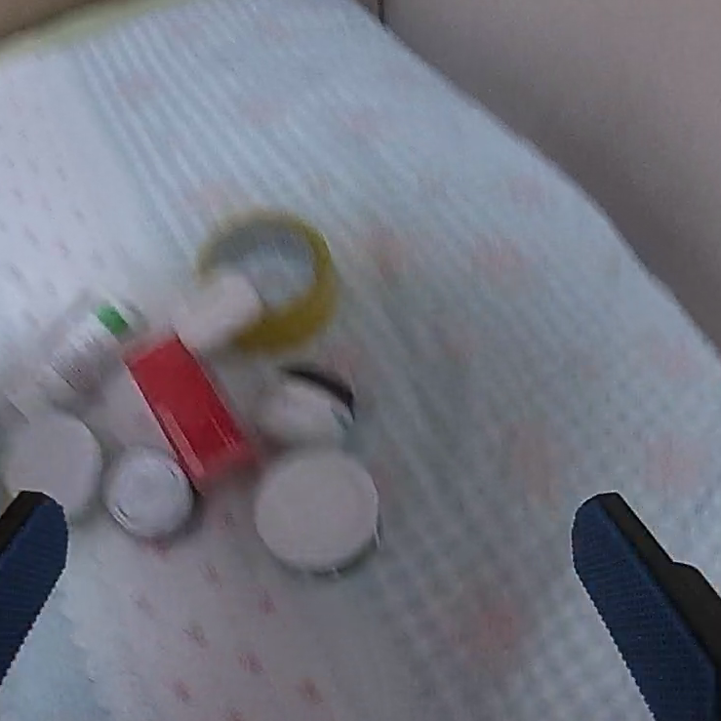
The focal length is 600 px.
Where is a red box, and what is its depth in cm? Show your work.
Position in the image: (188, 409)
Opposite edges: (159, 426), (219, 392)
Size in the image = √((219 − 159)² + (426 − 392)²) = 69 px
Physical size ≈ 4.2 cm
Distance = focal length × physical size / size in the image = 600 × 4.2 / 69 = 36.5 cm
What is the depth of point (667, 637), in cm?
6.7
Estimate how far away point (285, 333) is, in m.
0.404
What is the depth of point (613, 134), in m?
0.576
